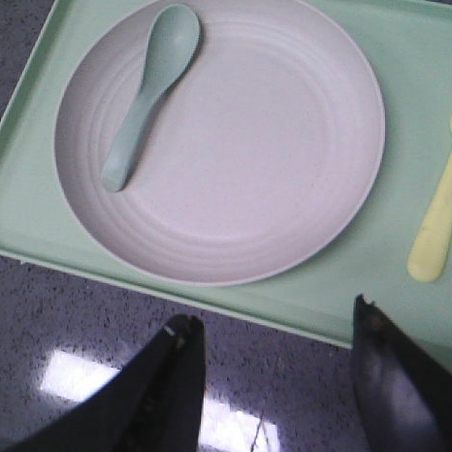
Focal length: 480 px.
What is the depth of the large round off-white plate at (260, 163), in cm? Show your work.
True span ~ 22.3 cm
Edges: (55, 139), (383, 139)
Apparent span = 383 - 55 = 328 px
Distance from the camera = focal length * true span / apparent span = 480 * 22.3 / 328 = 32.6 cm
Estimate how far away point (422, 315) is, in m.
0.309
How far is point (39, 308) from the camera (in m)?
0.328
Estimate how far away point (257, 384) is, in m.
0.306
